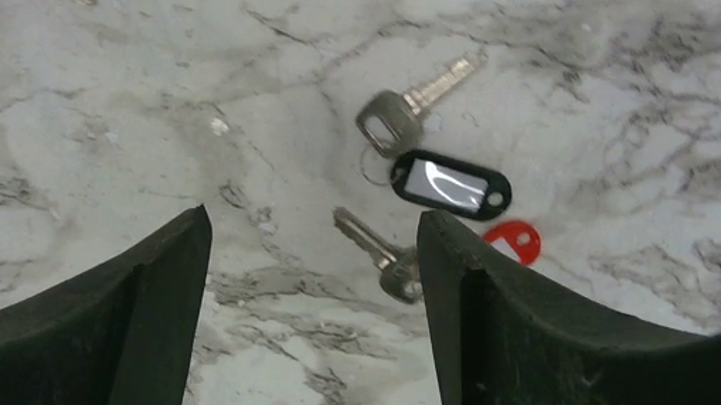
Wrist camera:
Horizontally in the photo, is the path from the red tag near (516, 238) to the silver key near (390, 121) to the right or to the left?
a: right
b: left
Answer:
b
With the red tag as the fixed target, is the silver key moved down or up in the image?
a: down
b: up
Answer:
a
